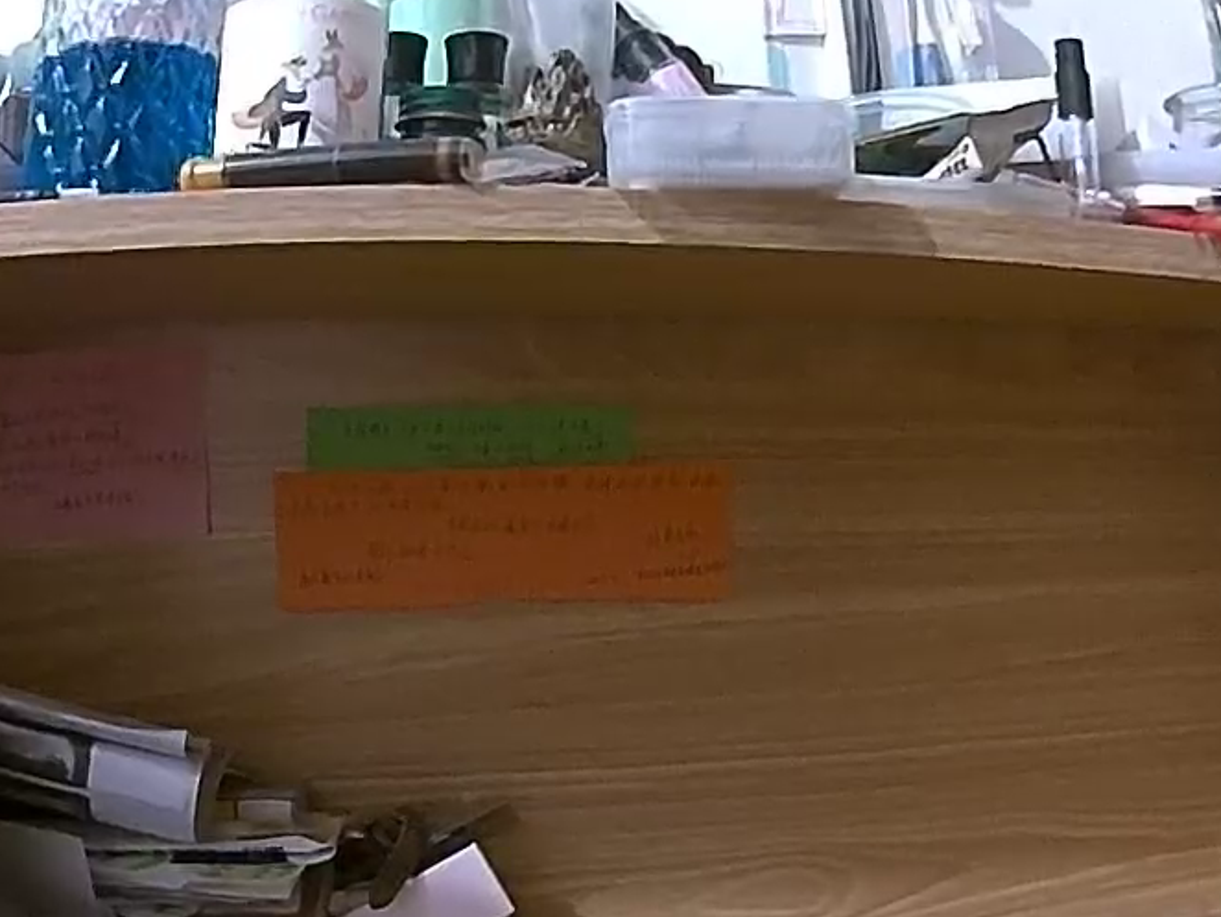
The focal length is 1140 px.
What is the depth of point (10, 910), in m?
0.354
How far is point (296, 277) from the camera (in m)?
0.332
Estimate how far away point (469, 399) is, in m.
0.489
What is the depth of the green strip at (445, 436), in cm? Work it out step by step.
Real span: about 14.6 cm
Opposite edges: (306, 438), (633, 435)
Apparent span = sqrt((633 - 306)^2 + (438 - 435)^2) = 327 px
Distance from the camera = focal length * real span / apparent span = 1140 * 14.6 / 327 = 50.9 cm
